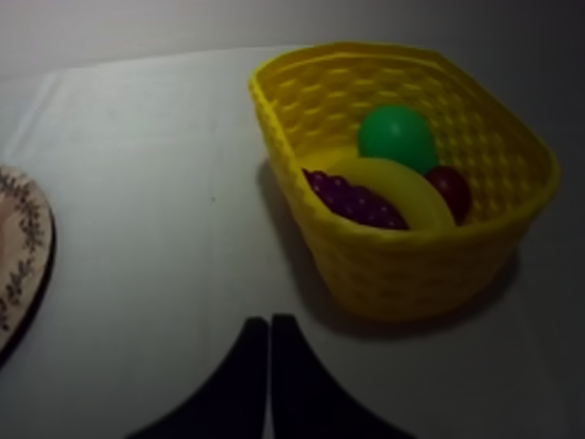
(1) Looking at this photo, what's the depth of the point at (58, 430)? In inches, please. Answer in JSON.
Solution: {"value_in": 9.6}
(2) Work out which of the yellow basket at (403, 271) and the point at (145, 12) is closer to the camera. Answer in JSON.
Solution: {"value": "yellow basket at (403, 271)"}
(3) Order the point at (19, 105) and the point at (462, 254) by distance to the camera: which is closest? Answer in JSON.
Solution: {"value": "point at (462, 254)"}
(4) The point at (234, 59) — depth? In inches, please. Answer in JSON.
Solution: {"value_in": 23.0}
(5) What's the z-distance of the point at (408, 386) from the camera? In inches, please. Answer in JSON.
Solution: {"value_in": 10.9}
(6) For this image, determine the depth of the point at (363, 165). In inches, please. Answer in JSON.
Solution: {"value_in": 14.3}
